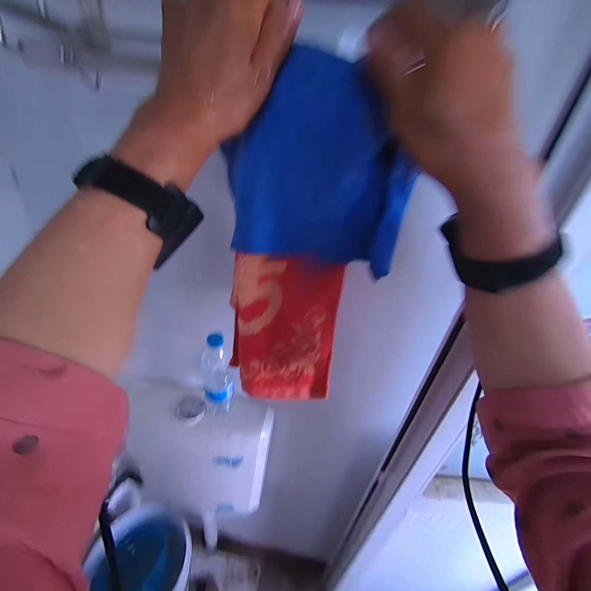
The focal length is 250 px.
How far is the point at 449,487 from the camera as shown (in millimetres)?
505

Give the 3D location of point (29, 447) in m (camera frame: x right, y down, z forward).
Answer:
(-0.121, 0.069, 0.116)

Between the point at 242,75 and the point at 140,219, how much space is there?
4.73 inches

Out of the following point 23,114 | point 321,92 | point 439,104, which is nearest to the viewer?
point 439,104

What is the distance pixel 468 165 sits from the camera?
0.159 meters

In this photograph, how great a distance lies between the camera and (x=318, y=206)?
0.803 ft

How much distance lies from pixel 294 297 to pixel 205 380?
0.353 m

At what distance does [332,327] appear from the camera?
30.8 cm

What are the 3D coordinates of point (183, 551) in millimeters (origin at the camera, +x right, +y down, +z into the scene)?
(-349, 799, 794)

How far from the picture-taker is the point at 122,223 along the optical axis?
149mm

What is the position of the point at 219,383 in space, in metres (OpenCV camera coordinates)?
(-0.164, 0.189, 0.547)

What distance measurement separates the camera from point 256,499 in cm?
70.3

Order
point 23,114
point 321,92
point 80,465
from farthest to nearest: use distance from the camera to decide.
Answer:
1. point 23,114
2. point 321,92
3. point 80,465

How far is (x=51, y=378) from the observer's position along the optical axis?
12.2cm

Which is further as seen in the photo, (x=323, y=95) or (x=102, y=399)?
(x=323, y=95)

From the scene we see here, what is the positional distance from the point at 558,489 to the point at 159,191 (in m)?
0.320

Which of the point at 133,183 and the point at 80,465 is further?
the point at 133,183

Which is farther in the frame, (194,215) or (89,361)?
(194,215)

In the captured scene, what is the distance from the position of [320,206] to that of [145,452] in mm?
797

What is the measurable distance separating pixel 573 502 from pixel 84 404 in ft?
0.959

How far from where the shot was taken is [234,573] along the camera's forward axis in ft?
3.218

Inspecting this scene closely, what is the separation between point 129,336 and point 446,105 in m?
0.243

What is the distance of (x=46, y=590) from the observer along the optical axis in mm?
100
